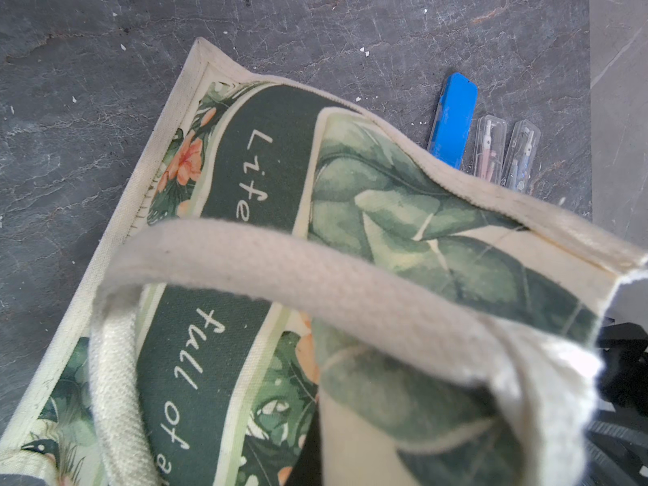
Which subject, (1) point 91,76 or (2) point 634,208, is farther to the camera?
(2) point 634,208

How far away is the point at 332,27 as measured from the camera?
0.974ft

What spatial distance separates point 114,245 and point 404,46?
0.38 meters

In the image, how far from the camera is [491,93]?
379 mm

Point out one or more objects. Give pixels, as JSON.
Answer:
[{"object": "handle", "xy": [293, 269]}]

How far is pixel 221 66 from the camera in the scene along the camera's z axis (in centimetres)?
26.6

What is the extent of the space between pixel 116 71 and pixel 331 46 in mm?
205

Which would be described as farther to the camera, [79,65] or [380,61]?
[380,61]

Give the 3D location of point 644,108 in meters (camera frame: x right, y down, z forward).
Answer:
(0.563, -0.221, 0.427)

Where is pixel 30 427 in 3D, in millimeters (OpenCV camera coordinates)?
(-235, 139, 242)

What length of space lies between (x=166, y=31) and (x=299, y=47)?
122 millimetres

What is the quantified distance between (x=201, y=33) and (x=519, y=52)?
0.45 meters

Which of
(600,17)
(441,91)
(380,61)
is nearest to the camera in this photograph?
(380,61)

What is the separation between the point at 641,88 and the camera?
0.42 metres

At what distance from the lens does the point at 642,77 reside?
0.42 meters

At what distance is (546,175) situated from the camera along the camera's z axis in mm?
435

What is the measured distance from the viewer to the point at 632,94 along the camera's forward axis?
434 millimetres

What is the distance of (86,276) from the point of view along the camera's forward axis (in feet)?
0.82
